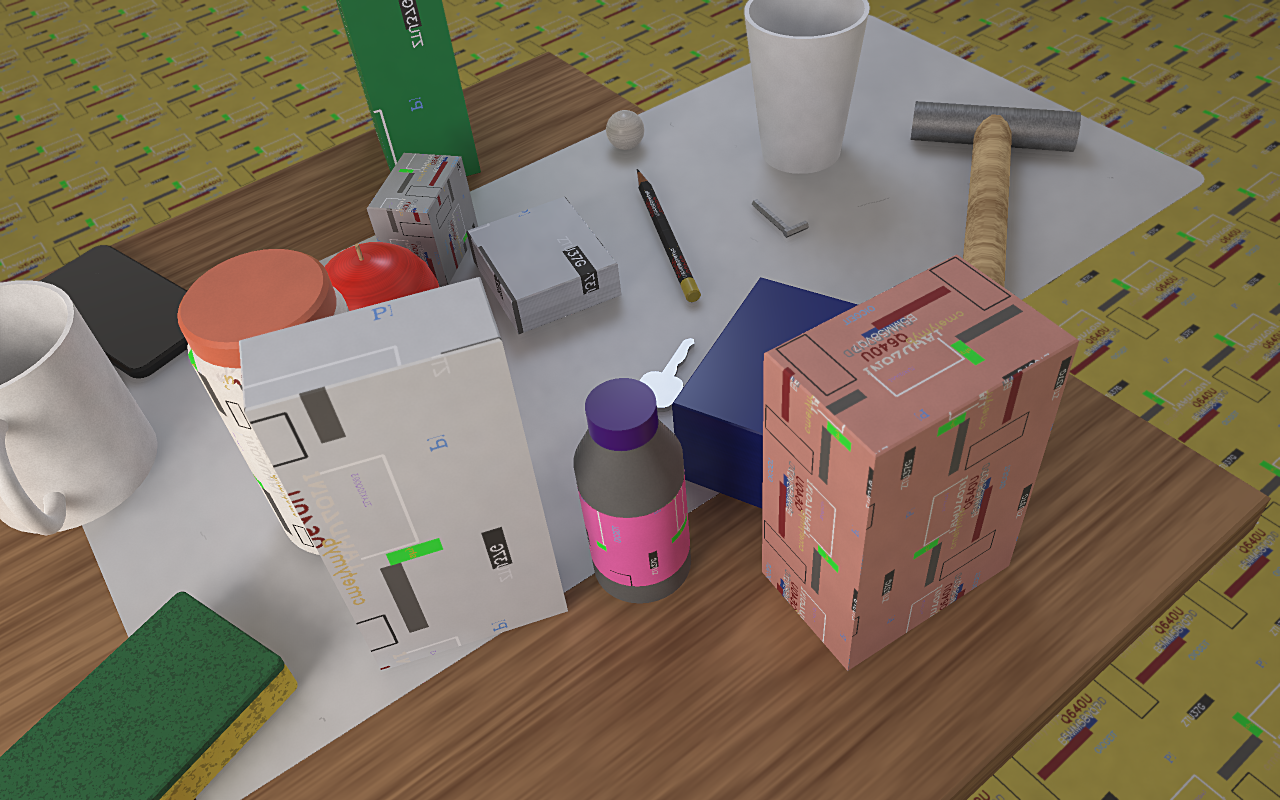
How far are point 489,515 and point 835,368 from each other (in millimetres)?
155

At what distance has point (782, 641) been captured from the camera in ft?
1.571

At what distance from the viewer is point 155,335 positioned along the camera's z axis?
652 mm

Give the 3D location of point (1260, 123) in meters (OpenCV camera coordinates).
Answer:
(1.369, -0.610, 2.283)

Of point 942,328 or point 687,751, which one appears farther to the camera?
point 687,751

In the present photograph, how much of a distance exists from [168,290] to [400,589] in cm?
35.0

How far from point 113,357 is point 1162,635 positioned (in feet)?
4.569

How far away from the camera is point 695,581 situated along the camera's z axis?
0.505 meters

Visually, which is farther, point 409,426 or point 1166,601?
point 1166,601

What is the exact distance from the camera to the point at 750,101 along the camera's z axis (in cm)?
79.9

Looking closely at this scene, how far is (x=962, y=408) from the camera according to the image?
0.370m

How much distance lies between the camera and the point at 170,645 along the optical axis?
0.474 metres

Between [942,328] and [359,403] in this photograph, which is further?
[942,328]

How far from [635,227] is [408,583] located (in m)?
0.337

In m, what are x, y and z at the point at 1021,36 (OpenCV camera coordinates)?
(0.966, -0.921, 2.622)

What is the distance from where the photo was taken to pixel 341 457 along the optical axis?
38.3 cm

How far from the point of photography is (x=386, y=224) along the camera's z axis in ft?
2.121

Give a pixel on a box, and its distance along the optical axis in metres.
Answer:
[408, 468], 0.397 metres
